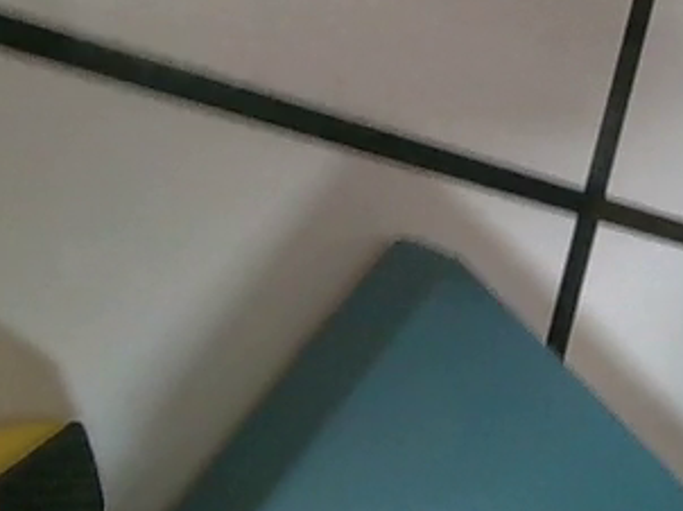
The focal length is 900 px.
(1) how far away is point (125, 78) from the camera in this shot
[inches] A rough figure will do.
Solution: 4 inches.
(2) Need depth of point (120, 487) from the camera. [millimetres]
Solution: 105 millimetres.
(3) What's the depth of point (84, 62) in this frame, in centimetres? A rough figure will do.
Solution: 9 centimetres.
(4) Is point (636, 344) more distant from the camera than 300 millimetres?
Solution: No.
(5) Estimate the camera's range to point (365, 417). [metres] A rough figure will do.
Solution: 0.10 metres.
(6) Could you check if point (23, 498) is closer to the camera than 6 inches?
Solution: Yes.
